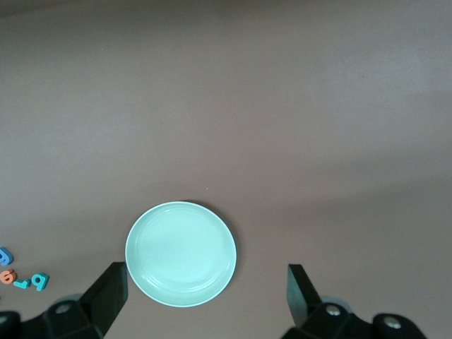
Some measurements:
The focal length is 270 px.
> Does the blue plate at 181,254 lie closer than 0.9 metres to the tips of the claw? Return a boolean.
True
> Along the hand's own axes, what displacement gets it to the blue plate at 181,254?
Left 0.073 metres; down 0.136 metres; forward 0.332 metres
